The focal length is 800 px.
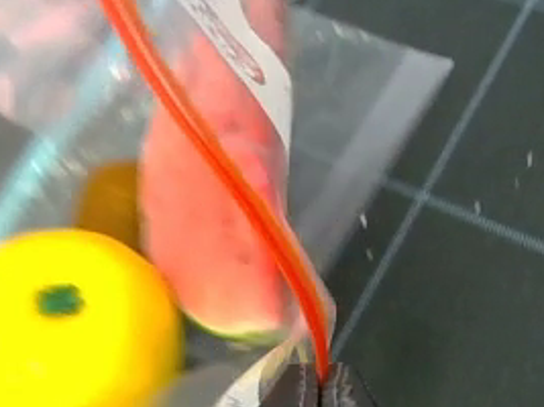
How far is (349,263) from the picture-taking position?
0.354 meters

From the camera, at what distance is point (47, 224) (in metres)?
0.417

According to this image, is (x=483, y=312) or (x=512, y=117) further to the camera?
(x=512, y=117)

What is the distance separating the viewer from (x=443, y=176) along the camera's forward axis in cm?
35.5

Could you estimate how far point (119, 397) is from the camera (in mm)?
258

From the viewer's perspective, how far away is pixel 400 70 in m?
0.384

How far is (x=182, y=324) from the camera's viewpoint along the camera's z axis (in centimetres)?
28.0

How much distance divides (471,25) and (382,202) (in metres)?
0.096

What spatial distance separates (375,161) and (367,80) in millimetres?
44

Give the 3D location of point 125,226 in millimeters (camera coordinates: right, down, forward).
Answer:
(-55, 9, 306)

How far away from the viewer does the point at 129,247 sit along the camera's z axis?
0.295 metres

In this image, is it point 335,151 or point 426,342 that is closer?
point 426,342

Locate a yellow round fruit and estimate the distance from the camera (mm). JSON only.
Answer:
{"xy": [62, 338], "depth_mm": 264}

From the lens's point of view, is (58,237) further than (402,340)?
No

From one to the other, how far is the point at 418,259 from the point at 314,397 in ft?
0.754

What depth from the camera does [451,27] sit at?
0.384m

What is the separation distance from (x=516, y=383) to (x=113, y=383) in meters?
0.158

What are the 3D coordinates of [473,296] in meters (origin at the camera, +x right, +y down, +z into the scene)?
(0.085, 0.039, 0.328)
